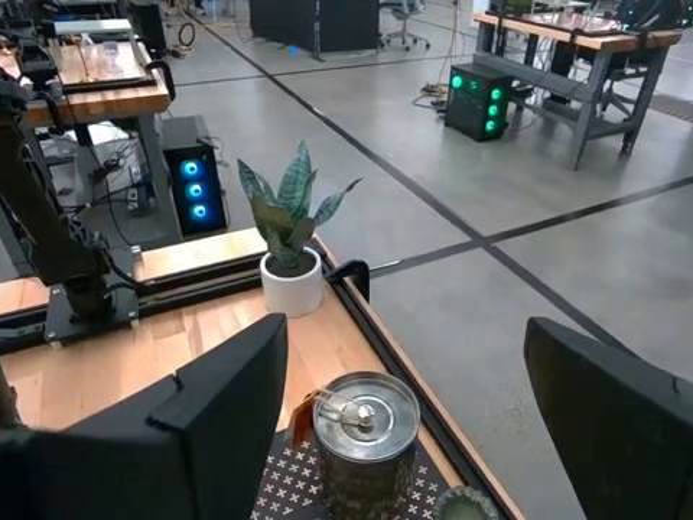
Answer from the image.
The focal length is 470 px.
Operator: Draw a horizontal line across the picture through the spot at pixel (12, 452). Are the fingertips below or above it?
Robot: above
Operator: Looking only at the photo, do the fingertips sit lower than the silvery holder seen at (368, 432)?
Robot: no
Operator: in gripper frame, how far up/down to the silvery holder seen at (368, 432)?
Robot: 17.0 cm down
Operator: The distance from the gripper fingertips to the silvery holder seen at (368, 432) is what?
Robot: 23.5 cm
